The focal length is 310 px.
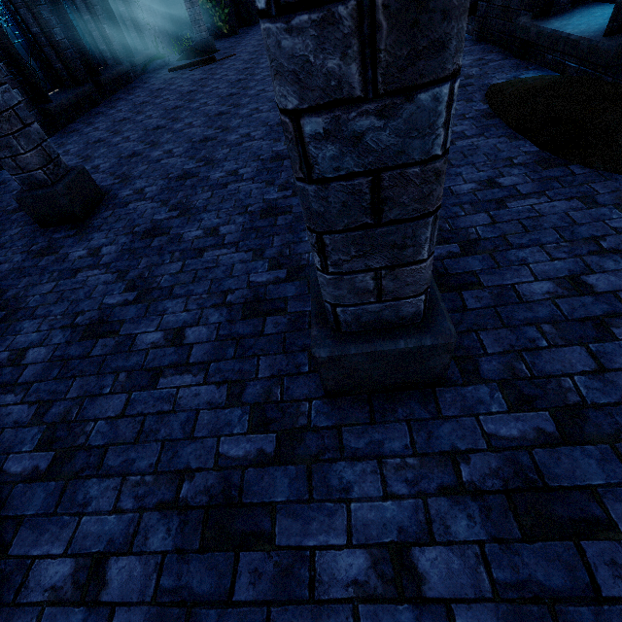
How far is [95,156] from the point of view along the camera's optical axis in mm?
6391

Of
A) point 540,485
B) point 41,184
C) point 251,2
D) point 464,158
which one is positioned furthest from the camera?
point 251,2

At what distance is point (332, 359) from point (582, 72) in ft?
19.1

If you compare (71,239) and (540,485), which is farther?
(71,239)

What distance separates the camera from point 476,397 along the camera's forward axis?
178cm

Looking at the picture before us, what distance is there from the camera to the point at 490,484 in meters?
1.50

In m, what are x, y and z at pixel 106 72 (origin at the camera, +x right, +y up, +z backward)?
(-7.03, 8.19, -10.68)

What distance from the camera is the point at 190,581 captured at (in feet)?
4.80

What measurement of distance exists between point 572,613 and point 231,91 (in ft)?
33.3

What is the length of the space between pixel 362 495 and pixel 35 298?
3.78 meters

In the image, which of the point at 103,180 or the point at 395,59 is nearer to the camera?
the point at 395,59

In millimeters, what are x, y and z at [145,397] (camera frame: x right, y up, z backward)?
(-1173, -616, -2201)

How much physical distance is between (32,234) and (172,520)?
4.77 m

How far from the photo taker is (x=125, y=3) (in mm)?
12375

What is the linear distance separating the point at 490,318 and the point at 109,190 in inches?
223

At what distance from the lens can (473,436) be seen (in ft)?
5.41

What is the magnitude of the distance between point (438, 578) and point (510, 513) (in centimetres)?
43

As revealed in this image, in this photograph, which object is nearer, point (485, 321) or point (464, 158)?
point (485, 321)

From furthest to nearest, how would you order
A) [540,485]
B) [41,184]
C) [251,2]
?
[251,2], [41,184], [540,485]

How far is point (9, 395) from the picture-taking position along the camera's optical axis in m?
2.46

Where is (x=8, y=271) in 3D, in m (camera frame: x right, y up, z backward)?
(-3.71, 0.48, -3.81)

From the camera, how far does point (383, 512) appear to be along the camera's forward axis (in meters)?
1.50

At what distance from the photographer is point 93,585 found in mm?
1522
